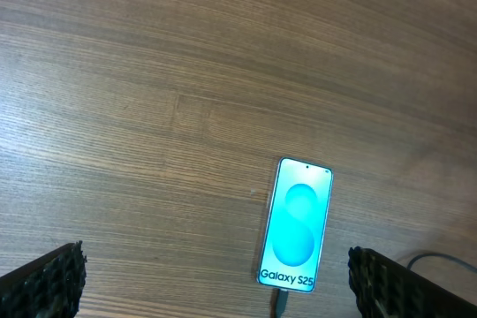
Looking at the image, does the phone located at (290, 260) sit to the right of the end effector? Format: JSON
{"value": true}
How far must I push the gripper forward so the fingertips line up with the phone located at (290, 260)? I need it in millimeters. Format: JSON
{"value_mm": 170}
